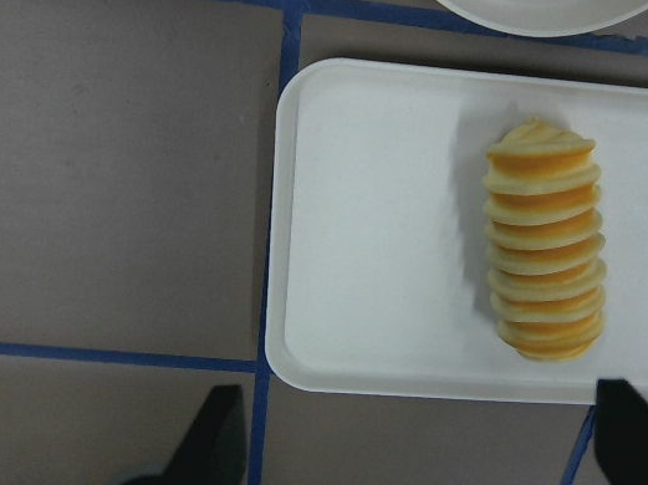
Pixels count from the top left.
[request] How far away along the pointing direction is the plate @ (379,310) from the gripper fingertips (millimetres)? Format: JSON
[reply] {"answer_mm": 213}
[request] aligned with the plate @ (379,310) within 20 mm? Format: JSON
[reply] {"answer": false}
